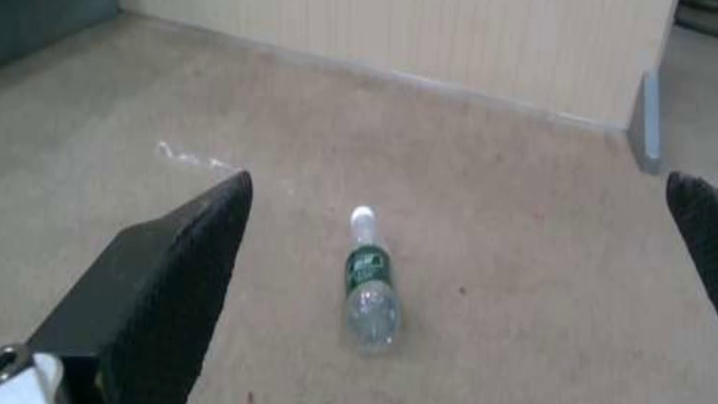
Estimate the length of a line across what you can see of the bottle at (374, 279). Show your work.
Actual size: about 4.9 cm
Edge pixels: (345, 279), (391, 279)
Apparent size = 391 - 345 = 46 px
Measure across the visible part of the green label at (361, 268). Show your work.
Actual size: about 4.8 cm
Edge pixels: (345, 270), (389, 267)
Apparent size = sqrt((389 - 345)^2 + (270 - 267)^2) = 44 px
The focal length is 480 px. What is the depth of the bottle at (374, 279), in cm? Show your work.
Distance = focal length * actual size / apparent size = 480 * 4.9 / 46 = 51.1 cm
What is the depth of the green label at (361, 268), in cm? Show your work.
Distance = focal length * actual size / apparent size = 480 * 4.8 / 44 = 52.4 cm
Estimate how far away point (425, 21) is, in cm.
107.3
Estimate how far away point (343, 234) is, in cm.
66.6
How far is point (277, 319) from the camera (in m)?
0.54
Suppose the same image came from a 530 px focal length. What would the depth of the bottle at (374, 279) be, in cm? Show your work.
Distance = focal length * actual size / apparent size = 530 * 4.9 / 46 = 56.5 cm
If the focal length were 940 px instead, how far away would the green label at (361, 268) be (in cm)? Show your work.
Distance = focal length * actual size / apparent size = 940 * 4.8 / 44 = 102.5 cm
